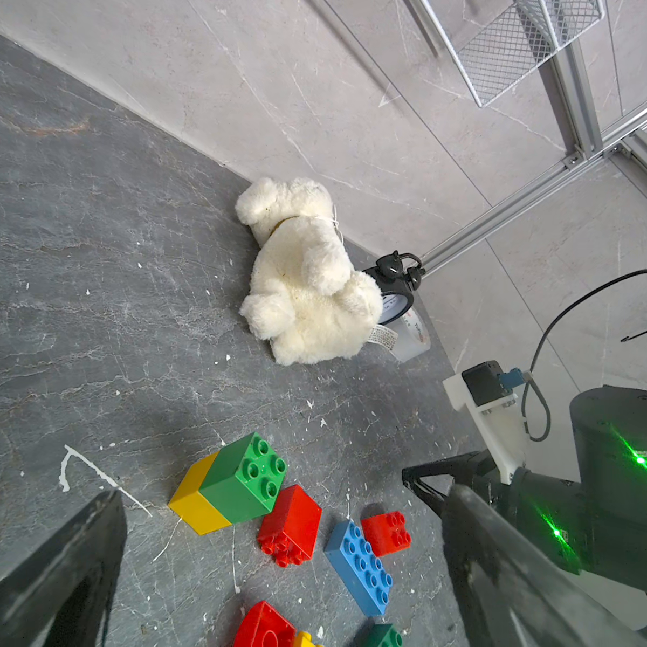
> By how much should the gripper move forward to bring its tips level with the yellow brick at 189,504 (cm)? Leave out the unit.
9.7
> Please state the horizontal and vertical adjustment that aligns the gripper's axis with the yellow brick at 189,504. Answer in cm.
6.2 to the left / 12.8 down
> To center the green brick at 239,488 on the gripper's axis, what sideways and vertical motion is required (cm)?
2.6 to the left / 9.6 down
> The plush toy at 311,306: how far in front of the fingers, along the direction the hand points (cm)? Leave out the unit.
28.7
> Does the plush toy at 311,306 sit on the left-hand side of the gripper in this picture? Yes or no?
No.
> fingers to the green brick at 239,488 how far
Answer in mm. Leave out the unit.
130
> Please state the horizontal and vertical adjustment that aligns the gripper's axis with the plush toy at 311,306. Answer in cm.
3.0 to the right / 8.5 down
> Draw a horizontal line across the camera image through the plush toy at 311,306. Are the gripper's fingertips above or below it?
Below.
